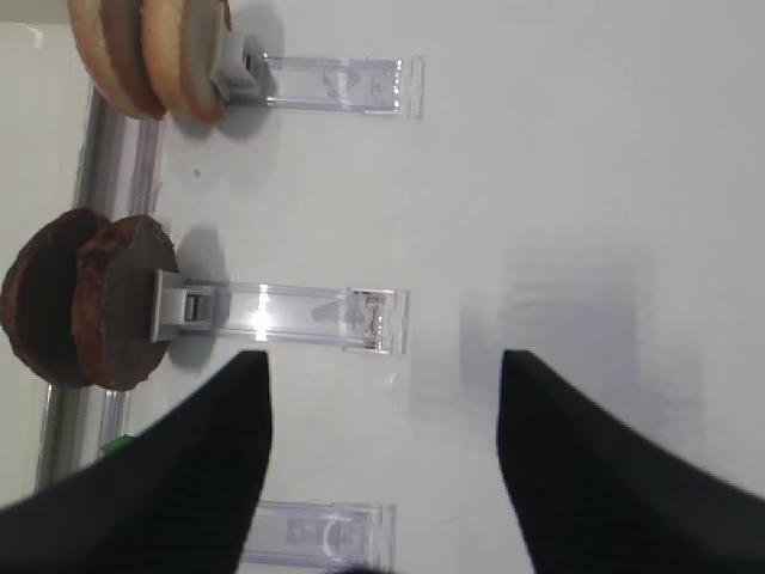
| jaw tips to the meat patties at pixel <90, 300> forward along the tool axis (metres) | 0.137 |
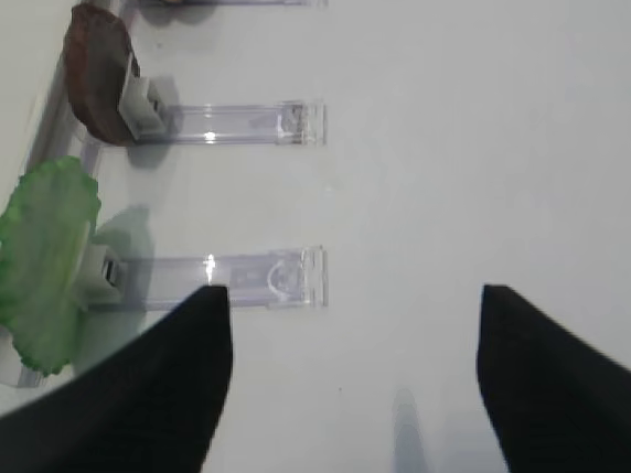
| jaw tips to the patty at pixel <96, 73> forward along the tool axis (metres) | 0.239 |
